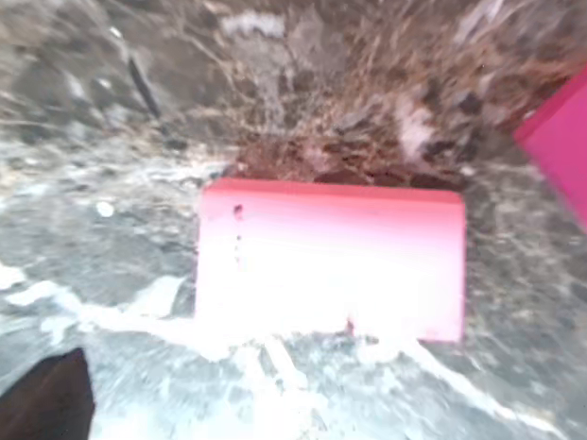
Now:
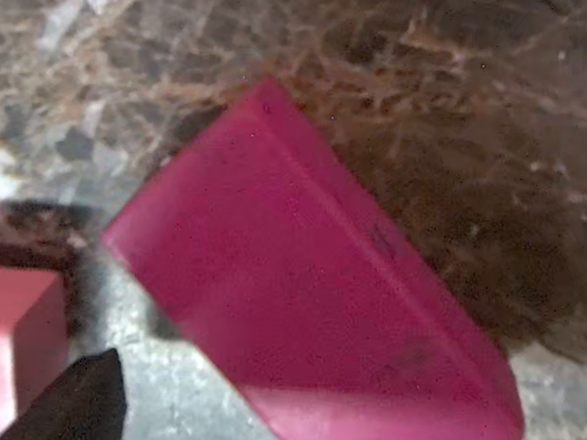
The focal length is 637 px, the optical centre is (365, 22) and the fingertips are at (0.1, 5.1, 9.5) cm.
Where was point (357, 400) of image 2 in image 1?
out of view
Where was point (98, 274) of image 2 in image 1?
[481, 193]
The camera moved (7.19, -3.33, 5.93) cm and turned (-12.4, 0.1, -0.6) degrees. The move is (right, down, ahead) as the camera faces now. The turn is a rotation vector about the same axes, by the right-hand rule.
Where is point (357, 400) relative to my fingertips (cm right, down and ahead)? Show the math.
In image 1: out of view, so can't triangulate
Estimated depth ≈ 9.0 cm
Right of the camera ≈ -0.1 cm
Down from the camera ≈ 5.0 cm
From the fingertips = (right, down, depth) - fingertips = (-0.1, 5.0, 9.0) - (0.1, 5.1, 9.5) = (-0.2, -0.1, -0.5) cm
If I closed now, would that point be between the fingertips? yes
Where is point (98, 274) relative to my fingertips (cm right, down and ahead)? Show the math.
In image 1: (481, 193)
Lens distortion: small
Without the rotation = (481, 193) rotated by (12.4, -0.1, 0.6) degrees = (475, 52)
Parallax in x = 475 - 98 = 377 px
Pixels from centre = 475 - 365 = 110 px
Depth = (focal length · move right - pixels from centre · move ahead) / parallax = (637 · 7.19 - 110 · 5.93) / 377 = (4580.03 - 652.3) / 377 = 3927.73 / 377 = 10.4 cm
Right of the camera ≈ -4.4 cm
Down from the camera ≈ 3.8 cm
From the fingertips = (right, down, depth) - fingertips = (-4.4, 3.8, 10.4) - (0.1, 5.1, 9.5) = (-4.5, -1.3, 0.9) cm
If I closed now, would that point be between the fingertips? maybe
